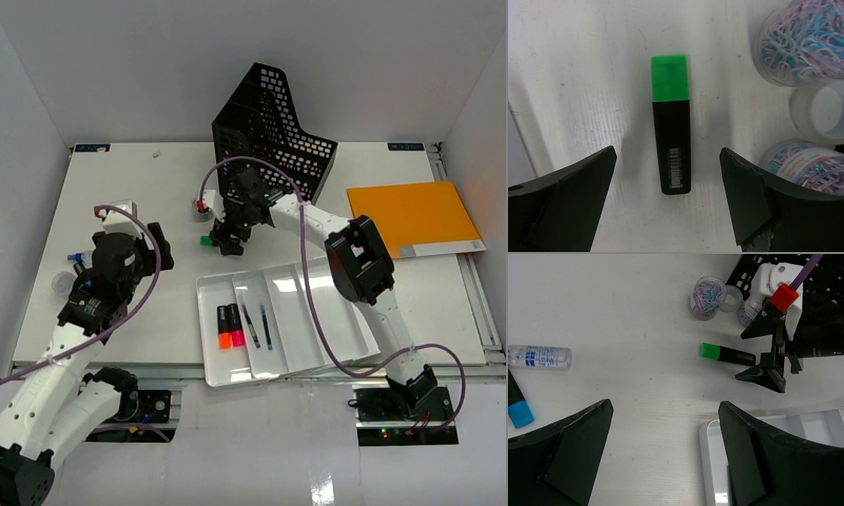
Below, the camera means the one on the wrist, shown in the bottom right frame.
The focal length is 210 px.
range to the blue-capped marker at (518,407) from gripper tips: 0.258 metres
